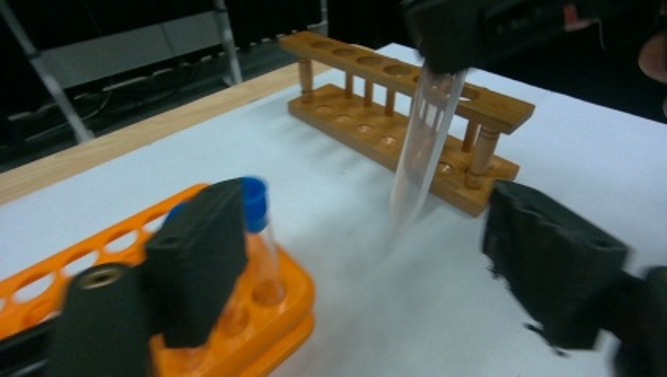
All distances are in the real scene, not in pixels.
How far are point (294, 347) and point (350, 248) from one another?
8.6 cm

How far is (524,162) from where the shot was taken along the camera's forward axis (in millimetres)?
319

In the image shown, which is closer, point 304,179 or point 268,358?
point 268,358

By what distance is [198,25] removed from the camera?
1585mm

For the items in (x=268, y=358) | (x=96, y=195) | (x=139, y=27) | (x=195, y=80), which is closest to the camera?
(x=268, y=358)

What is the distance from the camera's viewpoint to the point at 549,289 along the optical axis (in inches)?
2.71

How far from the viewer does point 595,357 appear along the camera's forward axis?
0.190m

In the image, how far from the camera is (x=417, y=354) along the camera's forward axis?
7.65 inches

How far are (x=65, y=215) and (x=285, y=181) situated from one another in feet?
0.614

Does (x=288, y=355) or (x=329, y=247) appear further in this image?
(x=329, y=247)

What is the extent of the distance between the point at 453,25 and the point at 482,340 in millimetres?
177

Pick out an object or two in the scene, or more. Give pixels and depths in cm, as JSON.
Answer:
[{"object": "wooden rack", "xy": [400, 118], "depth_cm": 35.6}, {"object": "blue-capped tube", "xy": [255, 228], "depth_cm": 13.7}]

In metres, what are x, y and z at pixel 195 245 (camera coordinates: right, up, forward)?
(-0.028, -0.012, 0.070)

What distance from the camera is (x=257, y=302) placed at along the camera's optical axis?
6.62 inches

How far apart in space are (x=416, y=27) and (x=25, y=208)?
0.356 m

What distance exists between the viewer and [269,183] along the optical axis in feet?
1.016

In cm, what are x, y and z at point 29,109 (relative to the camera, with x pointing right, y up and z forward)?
(-148.4, 39.2, 165.1)

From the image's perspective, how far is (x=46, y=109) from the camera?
1.708 metres
